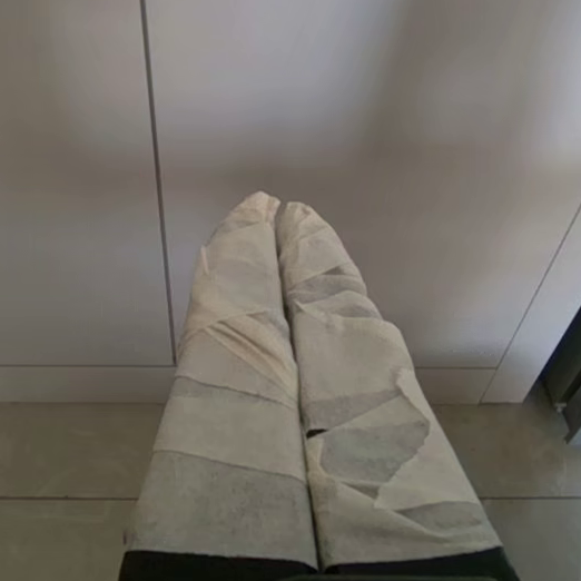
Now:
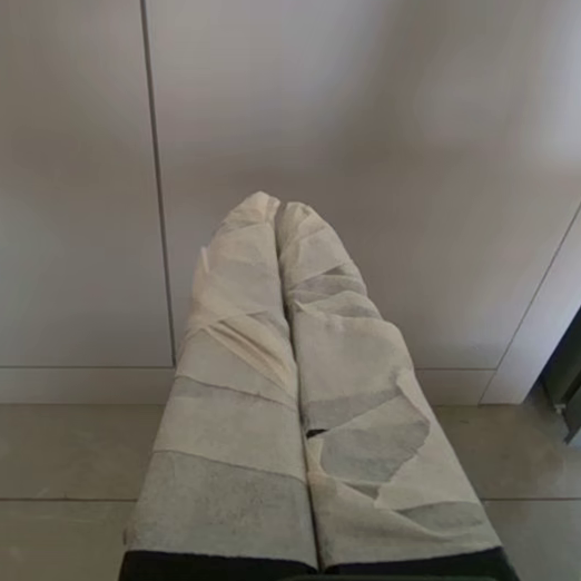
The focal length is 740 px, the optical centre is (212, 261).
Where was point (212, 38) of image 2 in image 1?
[211, 37]
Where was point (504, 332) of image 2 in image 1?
[504, 331]
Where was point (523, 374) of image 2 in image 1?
[524, 373]
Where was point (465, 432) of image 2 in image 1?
[466, 431]
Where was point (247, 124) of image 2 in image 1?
[247, 123]
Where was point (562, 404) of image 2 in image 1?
[563, 403]
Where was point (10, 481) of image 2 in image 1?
[10, 480]
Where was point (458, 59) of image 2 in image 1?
[459, 58]
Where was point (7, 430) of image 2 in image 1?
[7, 429]
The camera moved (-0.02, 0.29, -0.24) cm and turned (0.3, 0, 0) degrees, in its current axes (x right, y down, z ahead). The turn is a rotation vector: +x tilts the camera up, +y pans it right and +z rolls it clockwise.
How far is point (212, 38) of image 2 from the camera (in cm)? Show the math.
Match in image 1: (211, 37)
Lens distortion: small
Without the rotation = (211, 37) rotated by (-0.3, 0, 0) degrees = (211, 41)
Parallax in y = 41 − 38 = 3 px, too small to triangulate
Depth ≈ 64.6 cm
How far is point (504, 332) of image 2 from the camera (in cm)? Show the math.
Match in image 1: (504, 331)
Lens distortion: small
Without the rotation = (504, 331) rotated by (-0.3, 0, 0) degrees = (504, 335)
Parallax in y = 335 − 332 = 3 px, too small to triangulate
Depth ≈ 99.5 cm
